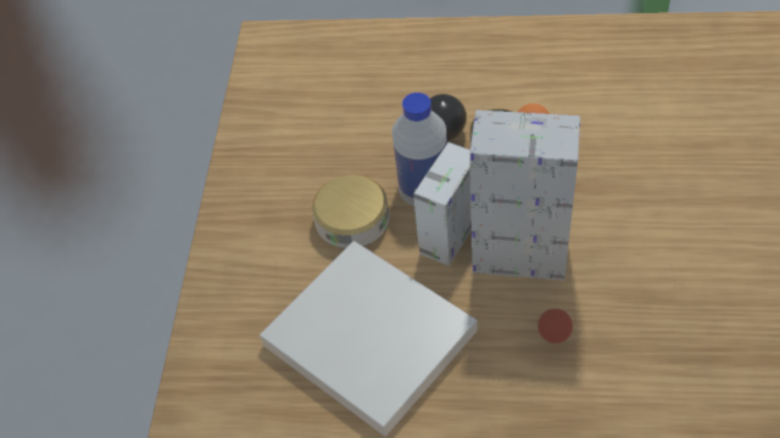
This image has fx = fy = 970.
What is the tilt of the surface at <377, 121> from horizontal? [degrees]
Roughly 0 deg.
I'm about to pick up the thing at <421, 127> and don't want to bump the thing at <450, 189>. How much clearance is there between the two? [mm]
Roughly 12mm.
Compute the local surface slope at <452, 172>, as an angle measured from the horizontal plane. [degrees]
Roughly 0 deg.
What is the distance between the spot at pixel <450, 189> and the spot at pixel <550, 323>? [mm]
Roughly 168mm.
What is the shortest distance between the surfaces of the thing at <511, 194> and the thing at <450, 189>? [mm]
Roughly 7mm.
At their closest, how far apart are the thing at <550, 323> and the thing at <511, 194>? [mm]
Roughly 50mm.
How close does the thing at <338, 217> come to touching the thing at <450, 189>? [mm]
Roughly 49mm.
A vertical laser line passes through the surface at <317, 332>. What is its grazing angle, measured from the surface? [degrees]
Roughly 90 deg.
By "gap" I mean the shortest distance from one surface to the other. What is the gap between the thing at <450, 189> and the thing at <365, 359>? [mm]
Roughly 40mm.
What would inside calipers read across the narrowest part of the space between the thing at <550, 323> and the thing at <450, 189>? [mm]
Roughly 121mm.
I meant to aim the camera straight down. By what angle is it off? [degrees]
Roughly 37 deg.
